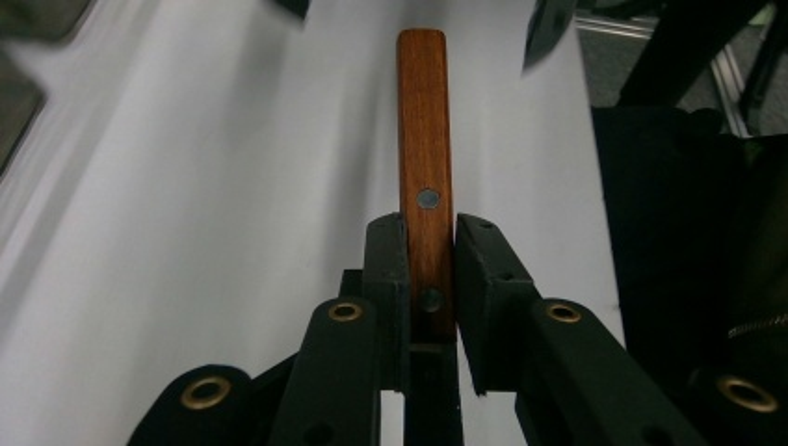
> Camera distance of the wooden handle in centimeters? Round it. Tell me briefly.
Seen from the camera, the wooden handle lies at a depth of 10 centimetres.
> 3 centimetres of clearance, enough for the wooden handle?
yes
